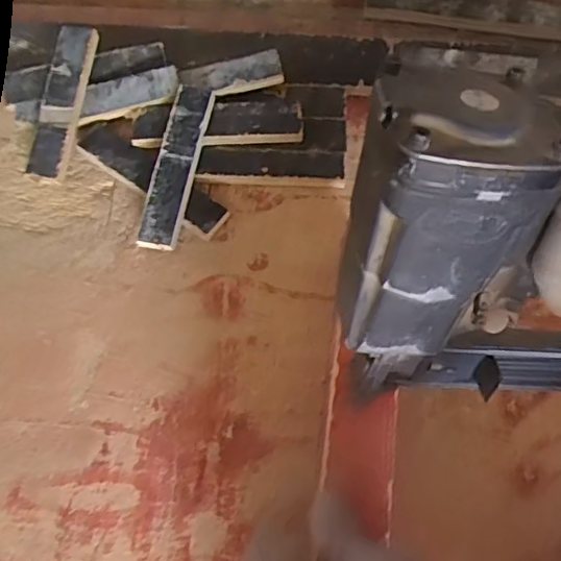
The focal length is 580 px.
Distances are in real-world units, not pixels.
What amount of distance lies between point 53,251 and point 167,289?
0.11 metres

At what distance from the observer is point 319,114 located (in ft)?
1.94

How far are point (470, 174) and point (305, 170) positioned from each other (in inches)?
13.74

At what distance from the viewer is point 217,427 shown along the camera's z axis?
1.546 ft

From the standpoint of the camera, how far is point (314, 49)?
0.63 m

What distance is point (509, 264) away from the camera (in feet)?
0.98

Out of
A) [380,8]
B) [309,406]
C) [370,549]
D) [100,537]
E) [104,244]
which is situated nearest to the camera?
[370,549]

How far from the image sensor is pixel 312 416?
0.48 metres

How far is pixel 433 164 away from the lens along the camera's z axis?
0.23 m

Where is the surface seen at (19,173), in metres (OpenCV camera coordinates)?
(-0.249, -0.102, 0.557)

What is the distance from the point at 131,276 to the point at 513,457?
13.99 inches

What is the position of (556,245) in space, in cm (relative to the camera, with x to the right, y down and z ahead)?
(13.0, -1.6, 27.5)

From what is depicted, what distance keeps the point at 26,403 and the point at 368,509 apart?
0.28m

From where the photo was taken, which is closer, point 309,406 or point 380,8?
point 309,406

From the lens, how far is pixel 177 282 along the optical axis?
20.37 inches

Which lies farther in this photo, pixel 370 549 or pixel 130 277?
pixel 130 277

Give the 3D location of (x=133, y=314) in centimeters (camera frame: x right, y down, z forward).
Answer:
(-12.7, 2.9, 50.5)

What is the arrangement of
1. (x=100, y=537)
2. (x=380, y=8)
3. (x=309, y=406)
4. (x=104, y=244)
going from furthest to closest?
(x=380, y=8)
(x=104, y=244)
(x=309, y=406)
(x=100, y=537)

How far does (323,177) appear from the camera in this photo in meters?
0.56

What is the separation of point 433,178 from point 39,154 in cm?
42.6

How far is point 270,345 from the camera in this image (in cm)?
50.0

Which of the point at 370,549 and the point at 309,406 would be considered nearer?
the point at 370,549

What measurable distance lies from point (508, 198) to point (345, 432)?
0.23 meters
